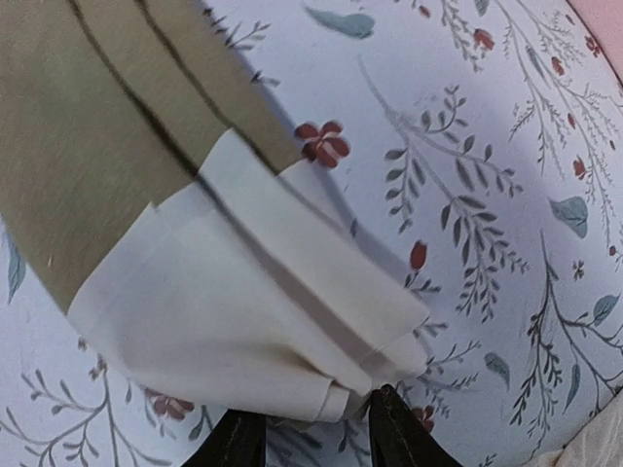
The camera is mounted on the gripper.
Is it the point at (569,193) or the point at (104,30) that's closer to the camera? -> the point at (104,30)
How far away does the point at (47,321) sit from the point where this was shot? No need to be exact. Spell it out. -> eight centimetres
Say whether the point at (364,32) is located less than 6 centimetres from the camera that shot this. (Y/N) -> N
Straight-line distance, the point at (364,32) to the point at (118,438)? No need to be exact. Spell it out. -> seventeen centimetres
